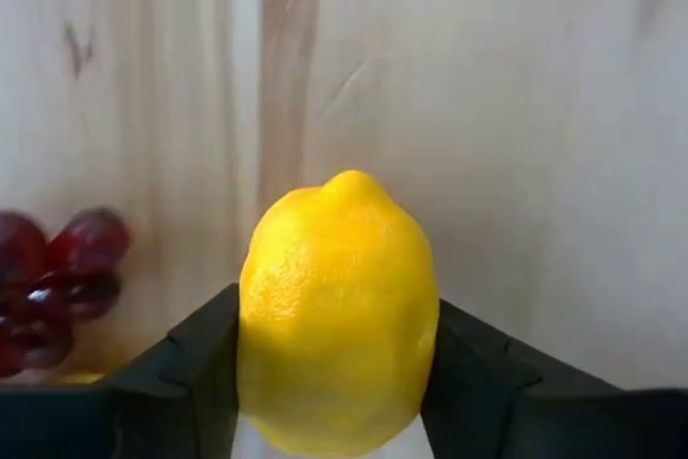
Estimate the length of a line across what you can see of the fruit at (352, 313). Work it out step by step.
Physical size ≈ 4.0 cm
Edges: (240, 310), (437, 316)
Apparent size = √((437 - 240)² + (316 - 310)²) = 197 px
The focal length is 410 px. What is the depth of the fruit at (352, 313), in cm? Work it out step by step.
Depth = focal length × physical size / apparent size = 410 × 4.0 / 197 = 8.3 cm
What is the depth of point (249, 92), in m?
0.114
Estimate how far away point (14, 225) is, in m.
0.094
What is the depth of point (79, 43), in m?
0.110
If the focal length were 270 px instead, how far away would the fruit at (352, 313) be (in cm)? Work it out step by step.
Depth = focal length × physical size / apparent size = 270 × 4.0 / 197 = 5.5 cm
